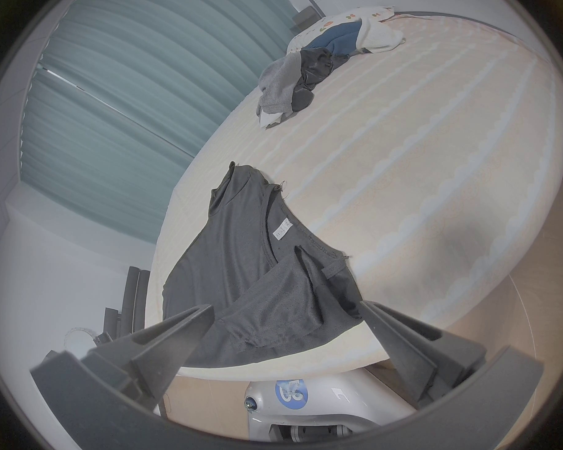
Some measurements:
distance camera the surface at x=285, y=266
191 mm from the camera.
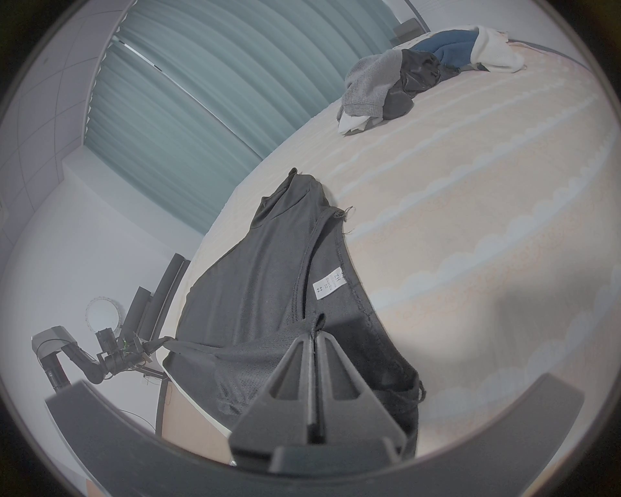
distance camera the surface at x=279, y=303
178 mm from the camera.
